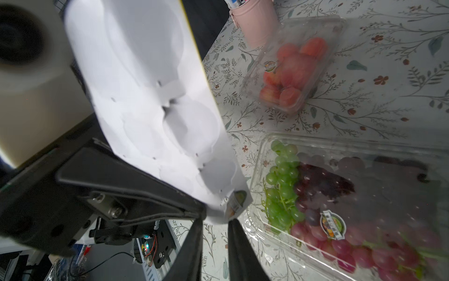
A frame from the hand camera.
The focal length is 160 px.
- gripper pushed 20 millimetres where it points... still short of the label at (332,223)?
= Yes.
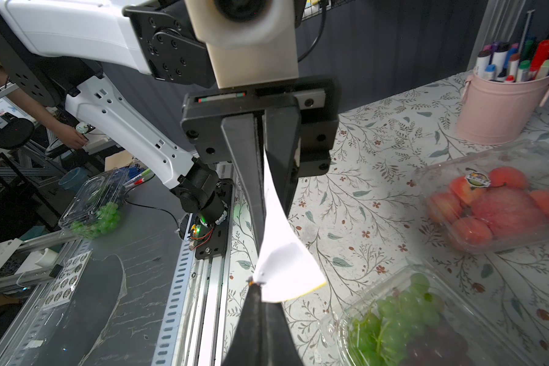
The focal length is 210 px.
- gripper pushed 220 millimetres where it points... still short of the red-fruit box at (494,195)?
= No.
